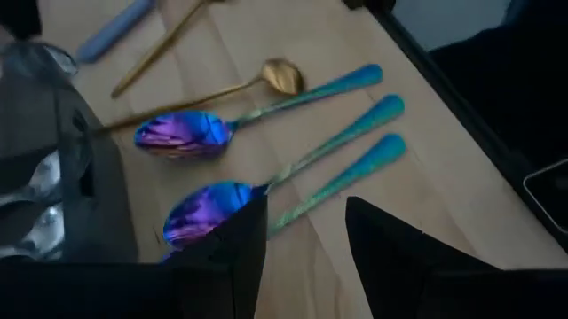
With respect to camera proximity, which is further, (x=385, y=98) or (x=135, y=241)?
(x=385, y=98)

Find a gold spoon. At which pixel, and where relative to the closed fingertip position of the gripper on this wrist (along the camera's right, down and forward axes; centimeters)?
(280,75), offset (-1.5, -8.9, 12.1)

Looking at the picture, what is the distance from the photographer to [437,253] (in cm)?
6.4

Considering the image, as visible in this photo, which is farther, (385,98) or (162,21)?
(162,21)

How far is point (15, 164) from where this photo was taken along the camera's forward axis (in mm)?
200

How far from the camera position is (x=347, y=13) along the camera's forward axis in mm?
279

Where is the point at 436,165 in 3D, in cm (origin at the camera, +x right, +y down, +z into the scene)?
(11.2, 0.2, 21.4)

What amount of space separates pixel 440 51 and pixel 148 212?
0.280 metres

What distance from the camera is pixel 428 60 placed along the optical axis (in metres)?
0.257

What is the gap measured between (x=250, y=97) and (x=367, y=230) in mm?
175

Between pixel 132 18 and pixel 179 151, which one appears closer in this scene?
pixel 179 151

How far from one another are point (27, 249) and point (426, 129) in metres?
0.280

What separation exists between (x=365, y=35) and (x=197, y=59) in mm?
156

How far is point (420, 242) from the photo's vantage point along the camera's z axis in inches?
2.72

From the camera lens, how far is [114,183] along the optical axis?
18.4 cm

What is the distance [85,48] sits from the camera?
0.807 ft

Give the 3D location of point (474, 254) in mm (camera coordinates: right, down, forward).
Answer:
(124, 61, 187)

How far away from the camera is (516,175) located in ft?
0.680
